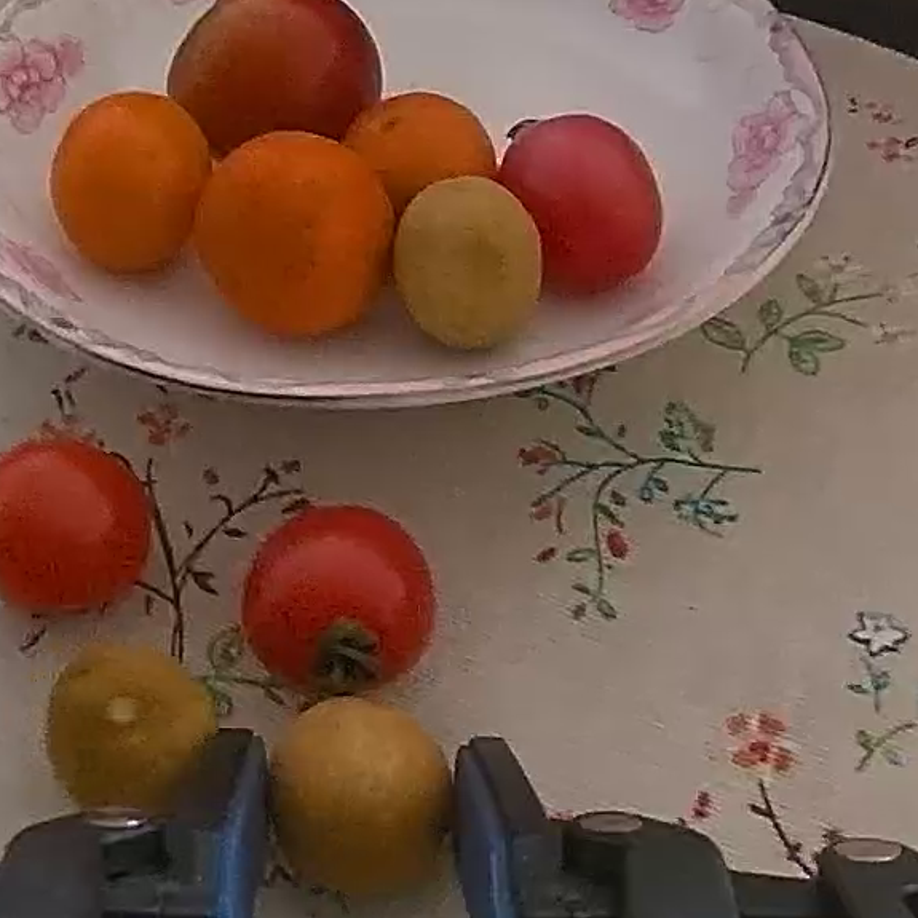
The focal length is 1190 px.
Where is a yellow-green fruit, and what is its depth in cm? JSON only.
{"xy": [463, 240], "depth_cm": 19.5}
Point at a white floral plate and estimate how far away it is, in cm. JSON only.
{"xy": [516, 2], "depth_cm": 27.5}
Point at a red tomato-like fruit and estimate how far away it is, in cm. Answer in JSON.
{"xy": [578, 174], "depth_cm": 20.5}
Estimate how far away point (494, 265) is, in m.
0.195
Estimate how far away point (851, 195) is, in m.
0.246
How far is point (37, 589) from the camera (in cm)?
18.1
